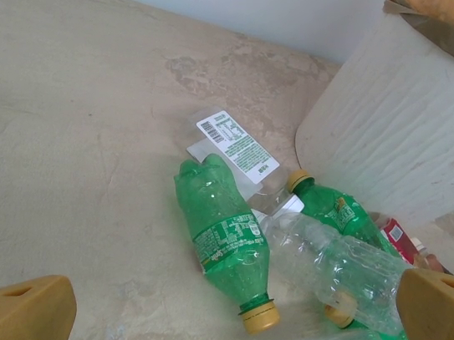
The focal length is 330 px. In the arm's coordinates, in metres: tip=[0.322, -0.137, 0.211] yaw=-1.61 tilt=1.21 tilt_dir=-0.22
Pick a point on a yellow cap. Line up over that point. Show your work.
Yellow cap: at (260, 317)
Going straight down, the gripper lands: below the picture
Gap right in the picture ≈ 0.095 m
Gap up in the picture ≈ 0.044 m
Picture right, in the arm's axes = (cos(yaw), sin(yaw)) = (cos(-1.61), sin(-1.61)) = (-0.039, -0.999)
Picture up, in the arm's axes = (-sin(yaw), cos(yaw)) = (0.999, -0.039)
Move = gap right · picture right + gap up · picture up = 0.095 · (-0.039, -0.999) + 0.044 · (0.999, -0.039) = (0.040, -0.097) m
New position = tip + move = (0.322, -0.137) + (0.040, -0.097) = (0.362, -0.234) m
Distance to move = √(0.040² + (-0.097)²) = 0.105 m
Lined up before the move (within 0.02 m)? 0.105 ≥ 0.02, so no
